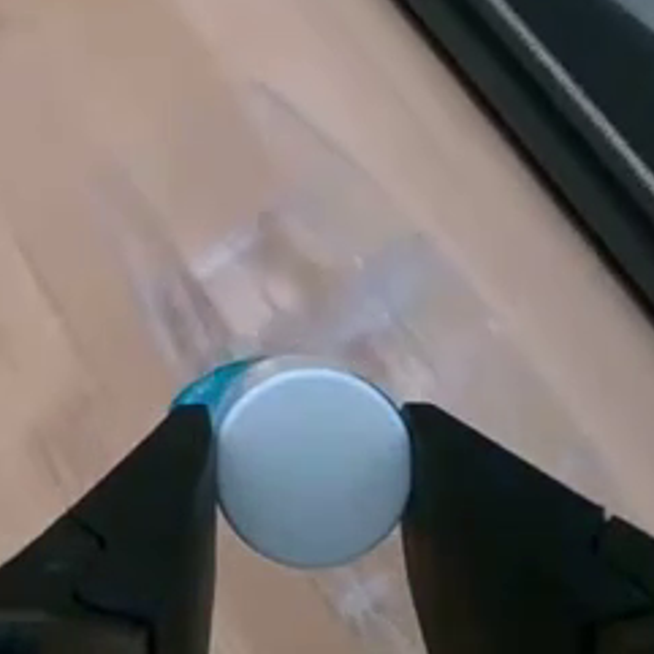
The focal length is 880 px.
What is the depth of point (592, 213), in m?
0.268
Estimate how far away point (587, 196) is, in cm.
26.8
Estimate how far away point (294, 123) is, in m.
0.306
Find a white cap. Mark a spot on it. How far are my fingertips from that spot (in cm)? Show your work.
Where the fingertips would meet: at (302, 438), depth: about 10.9 cm
White cap: at (302, 462), depth: about 9.6 cm
Forward = object depth - fingertip depth = 9.6 - 10.9 = -1.3 cm
Right of the fingertips: about -0.1 cm
Down from the fingertips: about 0.1 cm
Distance = sqrt(forward^2 + right^2 + down^2) = sqrt((-1.3)^2 + (-0.1)^2 + 0.1^2) = 1.3 cm
